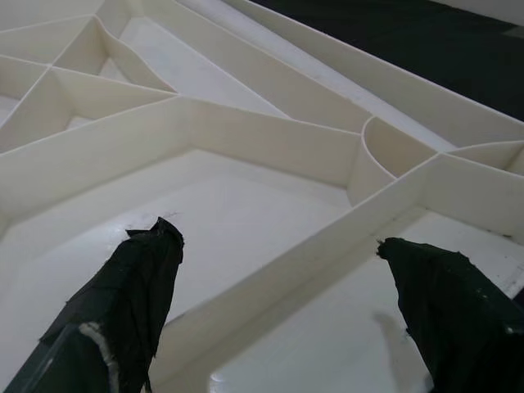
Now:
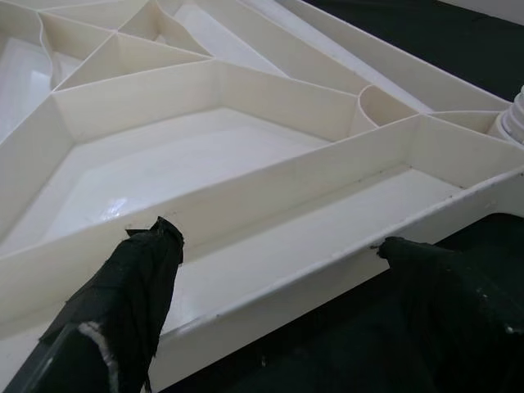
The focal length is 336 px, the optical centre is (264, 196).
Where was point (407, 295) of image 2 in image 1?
on the gripper
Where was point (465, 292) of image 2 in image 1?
on the gripper
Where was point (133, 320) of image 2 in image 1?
on the gripper
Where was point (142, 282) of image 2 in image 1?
on the gripper
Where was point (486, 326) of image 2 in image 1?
on the gripper
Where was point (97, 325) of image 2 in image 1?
on the gripper
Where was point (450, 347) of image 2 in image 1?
on the gripper
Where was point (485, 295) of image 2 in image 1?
on the gripper
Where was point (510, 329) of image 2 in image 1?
on the gripper
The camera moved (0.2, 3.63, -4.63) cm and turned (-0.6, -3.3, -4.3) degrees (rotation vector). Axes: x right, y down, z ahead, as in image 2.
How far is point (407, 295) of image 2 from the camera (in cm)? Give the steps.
In image 1: it moves with the camera, so can't triangulate
Depth by eye ≈ 8.9 cm
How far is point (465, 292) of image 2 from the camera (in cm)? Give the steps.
In image 1: it moves with the camera, so can't triangulate
Depth by eye ≈ 6.7 cm
